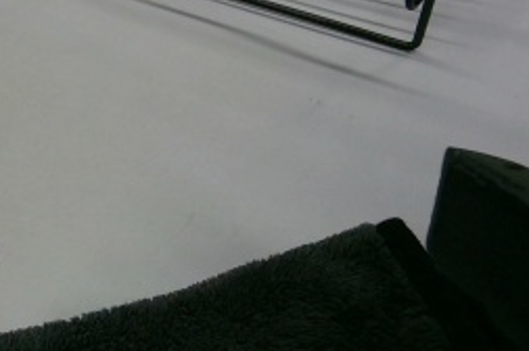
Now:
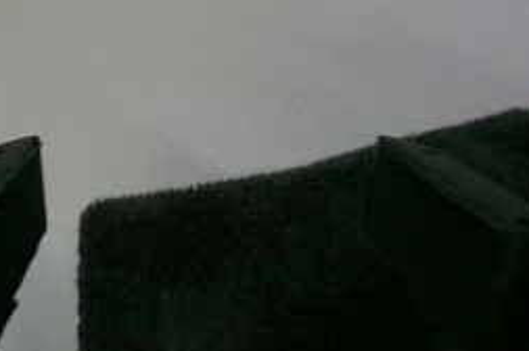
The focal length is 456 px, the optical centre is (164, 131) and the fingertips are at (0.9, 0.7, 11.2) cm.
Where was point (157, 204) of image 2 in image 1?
[39, 338]
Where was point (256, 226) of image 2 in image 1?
out of view
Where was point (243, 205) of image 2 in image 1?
[120, 334]
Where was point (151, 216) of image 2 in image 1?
[33, 350]
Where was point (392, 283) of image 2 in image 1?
out of view
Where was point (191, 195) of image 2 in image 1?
[73, 326]
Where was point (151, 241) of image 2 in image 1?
out of view
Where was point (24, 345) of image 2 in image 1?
out of view
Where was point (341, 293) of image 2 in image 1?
out of view
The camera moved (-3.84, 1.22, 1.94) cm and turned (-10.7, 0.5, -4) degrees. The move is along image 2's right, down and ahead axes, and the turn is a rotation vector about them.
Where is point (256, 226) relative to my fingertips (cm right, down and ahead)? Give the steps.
Match in image 1: out of view, so can't triangulate
Depth by eye ~ 12.7 cm
Right of the camera = (x - centre x) * depth / focal length = (256 - 164) * 12.7 / 456 = 2.6 cm
Down from the camera = (y - centre y) * depth / focal length = (226 - 131) * 12.7 / 456 = 2.6 cm
Offset = (right, down, depth) - fingertips = (2.6, 2.6, 12.7) - (0.9, 0.7, 11.2) = (1.7, 1.9, 1.5) cm
Would closing now pinch that exact spot? no
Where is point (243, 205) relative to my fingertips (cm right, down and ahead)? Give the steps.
Match in image 1: (120, 334)
Lens distortion: small
Without the rotation = (120, 334) rotated by (10.7, -0.5, 4) degrees = (108, 236)
Disparity in x = 108 - 243 = -135 px
Pixels from centre = 108 - 164 = -56 px
Depth = (focal length * move right - pixels from centre * move ahead) / disparity = (456 * (-3.84) - (-56) * 1.94) / (-135) = (-1751.04 - (-108.64)) / (-135) = -1642.4 / (-135) = 12.2 cm
Right of the camera = (x - centre x) * depth / focal length = (243 - 164) * 12.2 / 456 = 2.1 cm
Down from the camera = (y - centre y) * depth / focal length = (205 - 131) * 12.2 / 456 = 2.0 cm
Offset = (right, down, depth) - fingertips = (2.1, 2.0, 12.2) - (0.9, 0.7, 11.2) = (1.2, 1.3, 1.0) cm
Would closing now pinch that exact spot? maybe
